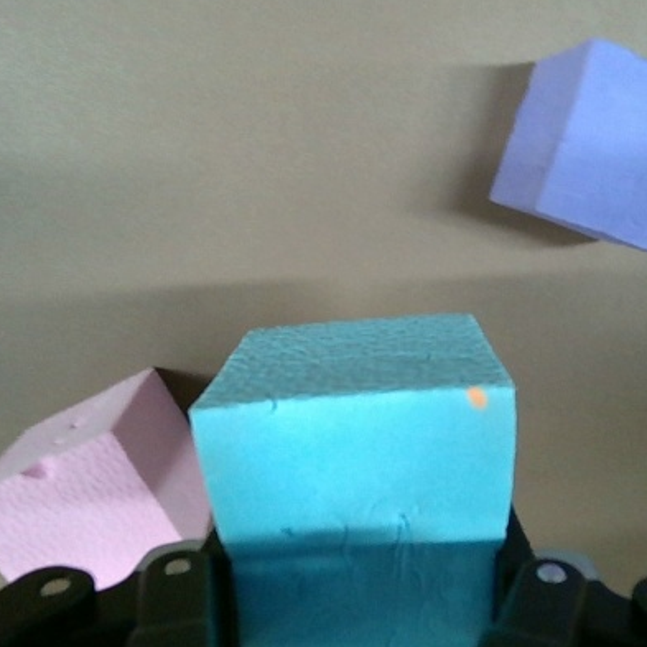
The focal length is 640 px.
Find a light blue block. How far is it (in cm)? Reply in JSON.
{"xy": [616, 137], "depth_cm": 22.2}
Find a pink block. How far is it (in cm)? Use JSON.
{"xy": [101, 486], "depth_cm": 22.1}
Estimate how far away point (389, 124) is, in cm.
26.7
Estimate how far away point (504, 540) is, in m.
0.128
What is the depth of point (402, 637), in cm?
12.3
